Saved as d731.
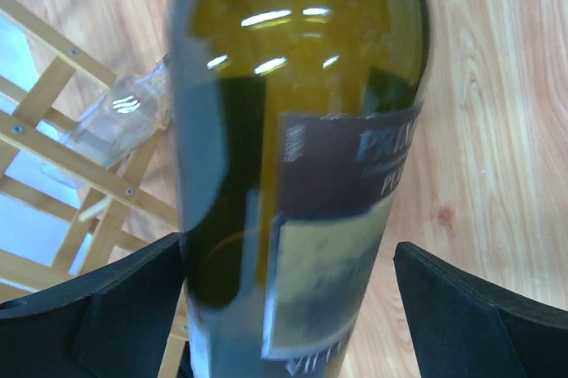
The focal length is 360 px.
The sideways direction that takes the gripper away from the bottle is right.
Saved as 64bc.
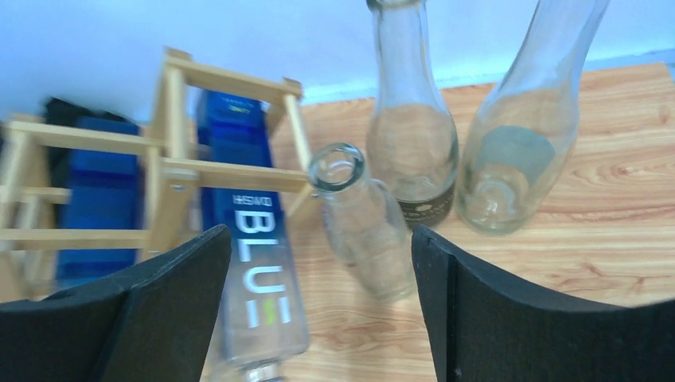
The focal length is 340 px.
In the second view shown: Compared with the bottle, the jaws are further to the left in the image.
